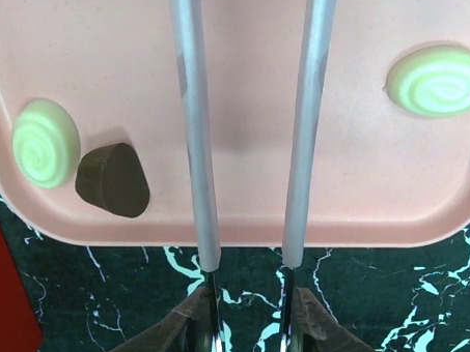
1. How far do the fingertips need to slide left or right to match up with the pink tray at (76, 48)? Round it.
7 cm to the left
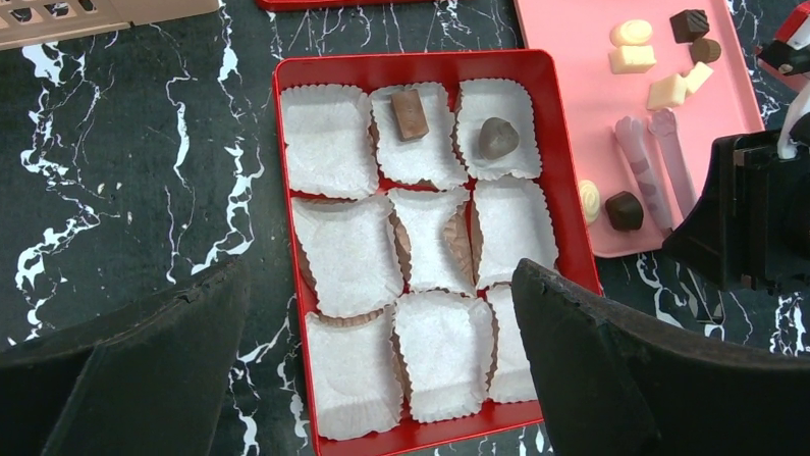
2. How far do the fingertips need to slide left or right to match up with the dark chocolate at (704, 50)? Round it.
30 cm to the right
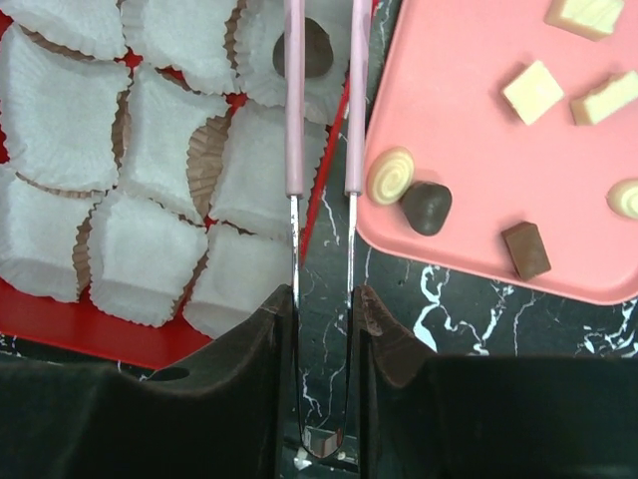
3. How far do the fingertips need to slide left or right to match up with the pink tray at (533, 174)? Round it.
13 cm to the right
